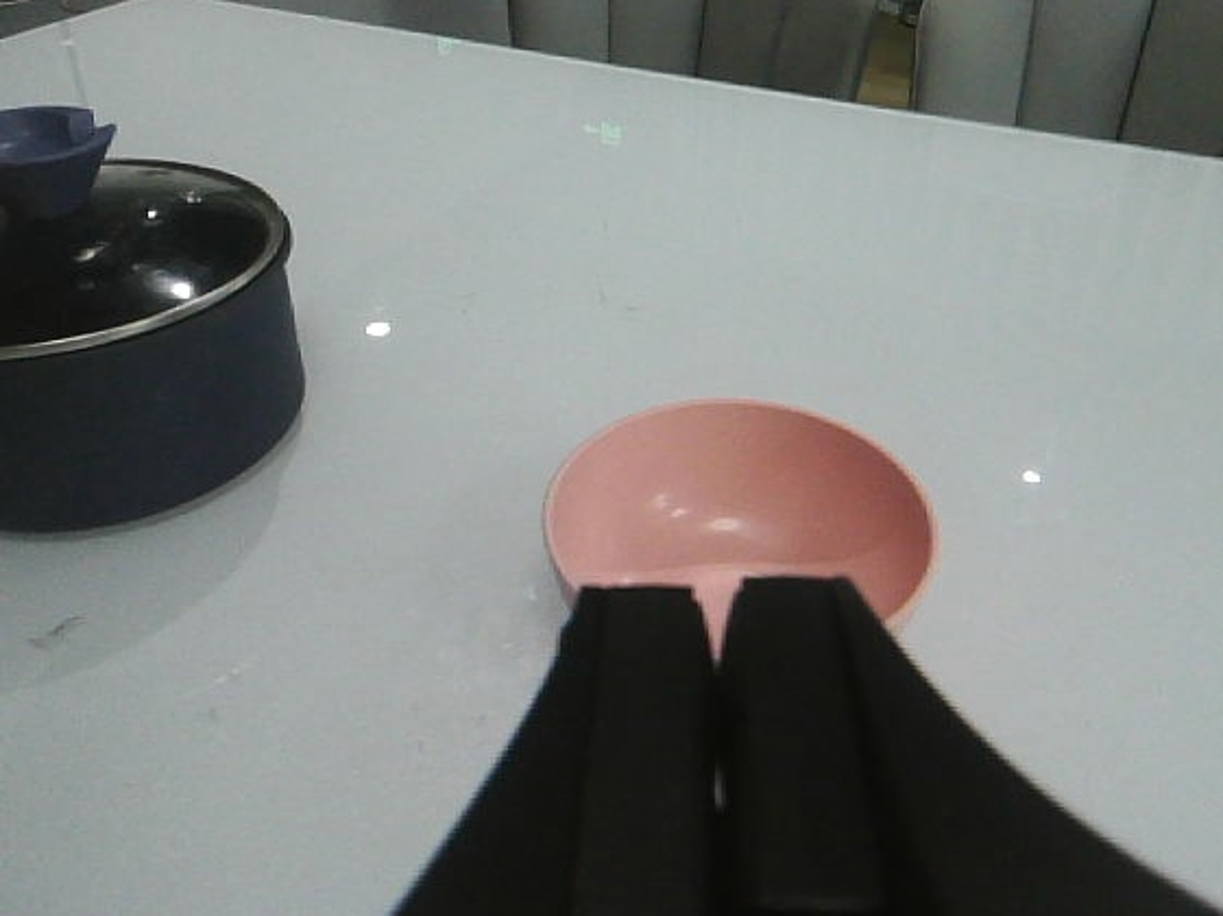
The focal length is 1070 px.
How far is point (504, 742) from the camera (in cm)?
35.6
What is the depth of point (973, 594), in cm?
42.1
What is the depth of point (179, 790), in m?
0.337
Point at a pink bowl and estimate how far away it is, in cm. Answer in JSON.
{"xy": [705, 496], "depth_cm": 41.4}
